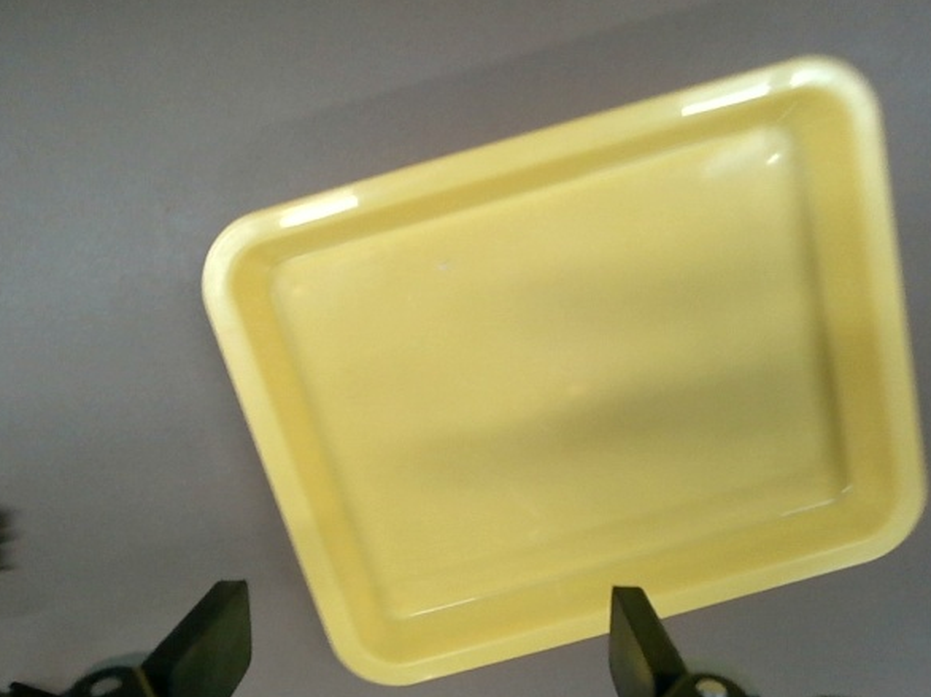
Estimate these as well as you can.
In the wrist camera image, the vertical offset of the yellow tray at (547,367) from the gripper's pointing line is four centimetres up.
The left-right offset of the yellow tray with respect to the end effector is five centimetres to the right.
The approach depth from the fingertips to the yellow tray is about eighteen centimetres.
